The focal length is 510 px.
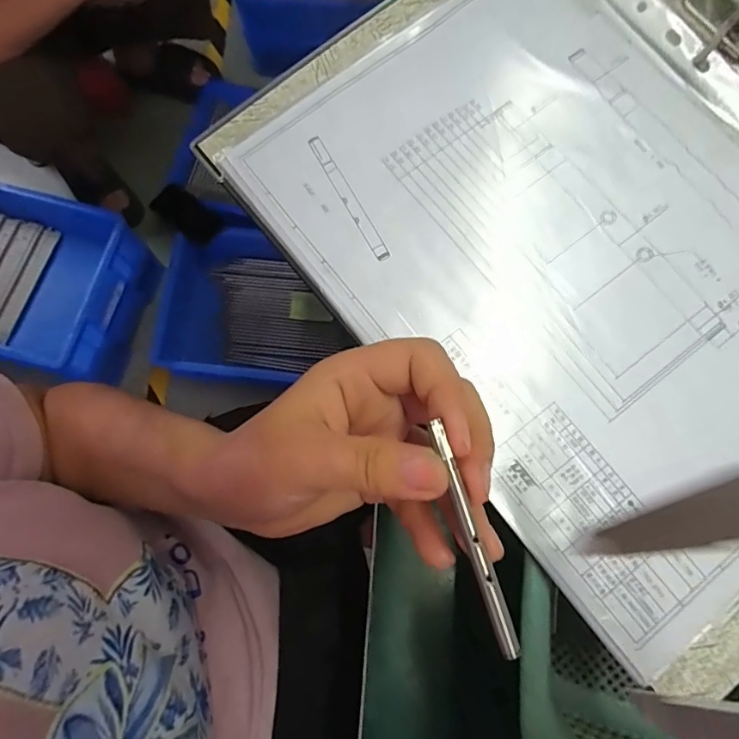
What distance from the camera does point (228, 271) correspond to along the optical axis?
3.516 ft

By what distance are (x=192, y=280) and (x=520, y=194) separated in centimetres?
94.6

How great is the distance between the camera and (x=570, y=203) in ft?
0.810

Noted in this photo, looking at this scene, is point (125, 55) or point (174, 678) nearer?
point (174, 678)

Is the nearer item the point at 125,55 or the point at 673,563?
the point at 673,563

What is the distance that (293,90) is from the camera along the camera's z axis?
26.6 centimetres

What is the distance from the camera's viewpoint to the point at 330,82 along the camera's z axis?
26.2 cm

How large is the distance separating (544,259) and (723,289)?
0.083 metres

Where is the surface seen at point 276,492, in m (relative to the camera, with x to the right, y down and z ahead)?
(-0.033, 0.043, 0.179)

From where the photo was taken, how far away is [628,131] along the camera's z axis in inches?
10.01

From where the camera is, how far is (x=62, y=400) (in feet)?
0.988

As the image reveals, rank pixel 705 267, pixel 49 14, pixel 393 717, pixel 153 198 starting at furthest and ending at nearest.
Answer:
1. pixel 153 198
2. pixel 49 14
3. pixel 393 717
4. pixel 705 267

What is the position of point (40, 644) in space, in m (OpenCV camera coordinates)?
(-0.129, 0.108, 0.199)

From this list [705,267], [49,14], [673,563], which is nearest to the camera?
[673,563]

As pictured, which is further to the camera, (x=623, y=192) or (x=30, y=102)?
(x=30, y=102)

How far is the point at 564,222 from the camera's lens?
0.245 metres

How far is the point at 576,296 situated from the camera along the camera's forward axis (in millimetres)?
238

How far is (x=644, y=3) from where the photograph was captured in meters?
0.264

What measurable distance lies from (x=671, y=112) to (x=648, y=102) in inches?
0.50

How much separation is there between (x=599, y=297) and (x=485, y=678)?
21.7 centimetres

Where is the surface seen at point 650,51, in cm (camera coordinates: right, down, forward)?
(14.6, -16.5, 26.4)

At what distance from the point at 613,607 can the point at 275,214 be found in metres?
0.232

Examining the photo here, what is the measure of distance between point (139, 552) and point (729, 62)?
398mm
